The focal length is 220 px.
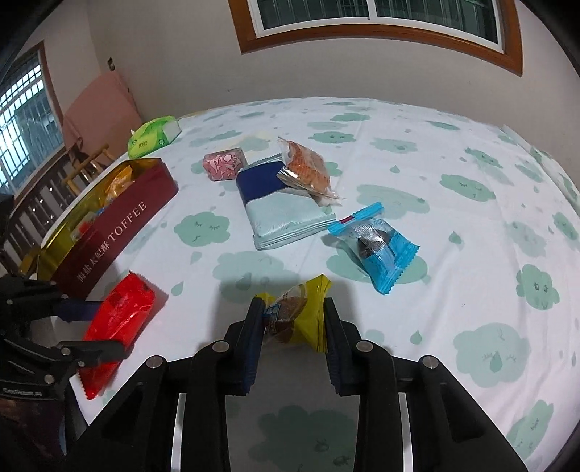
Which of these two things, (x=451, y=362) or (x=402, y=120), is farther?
(x=402, y=120)

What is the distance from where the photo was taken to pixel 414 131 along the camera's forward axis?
0.283 m

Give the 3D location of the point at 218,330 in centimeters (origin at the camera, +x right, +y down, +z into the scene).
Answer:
(-4.8, 5.5, 13.2)

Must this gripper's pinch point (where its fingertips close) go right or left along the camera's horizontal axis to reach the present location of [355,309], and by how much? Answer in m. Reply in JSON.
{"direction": "right", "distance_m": 0.038}

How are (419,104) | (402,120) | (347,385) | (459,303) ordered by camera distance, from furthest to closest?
(419,104) → (402,120) → (459,303) → (347,385)

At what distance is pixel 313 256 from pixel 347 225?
3.4cm

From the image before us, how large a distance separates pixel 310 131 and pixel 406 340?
31.2 cm

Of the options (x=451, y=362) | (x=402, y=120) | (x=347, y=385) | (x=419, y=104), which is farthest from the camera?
(x=419, y=104)

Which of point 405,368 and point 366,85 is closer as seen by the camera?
point 405,368

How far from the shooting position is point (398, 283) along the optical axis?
133 mm

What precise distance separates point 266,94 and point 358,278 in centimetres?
140.2

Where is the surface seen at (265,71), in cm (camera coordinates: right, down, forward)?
(-15.6, -102.9, 102.7)

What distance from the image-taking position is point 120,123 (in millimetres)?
1517

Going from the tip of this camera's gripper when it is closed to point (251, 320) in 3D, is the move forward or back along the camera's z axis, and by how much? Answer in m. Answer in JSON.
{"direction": "back", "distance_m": 0.032}

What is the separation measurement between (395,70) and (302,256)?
3.749 ft

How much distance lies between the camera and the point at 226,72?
1107 millimetres

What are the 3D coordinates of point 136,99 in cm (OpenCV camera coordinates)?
(-164.6, -154.7, 156.1)

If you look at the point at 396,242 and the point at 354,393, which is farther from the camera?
the point at 396,242

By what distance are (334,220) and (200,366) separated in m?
0.137

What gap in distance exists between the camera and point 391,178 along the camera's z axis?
0.677ft

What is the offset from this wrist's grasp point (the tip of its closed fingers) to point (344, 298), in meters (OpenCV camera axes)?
(0.032, -0.003, 0.004)

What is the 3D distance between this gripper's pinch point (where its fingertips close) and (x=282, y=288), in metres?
0.020

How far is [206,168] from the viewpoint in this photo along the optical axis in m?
0.242

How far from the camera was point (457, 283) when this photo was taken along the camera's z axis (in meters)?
0.121

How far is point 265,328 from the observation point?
0.353ft

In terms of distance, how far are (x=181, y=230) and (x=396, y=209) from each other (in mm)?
205

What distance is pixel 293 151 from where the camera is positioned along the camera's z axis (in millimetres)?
198
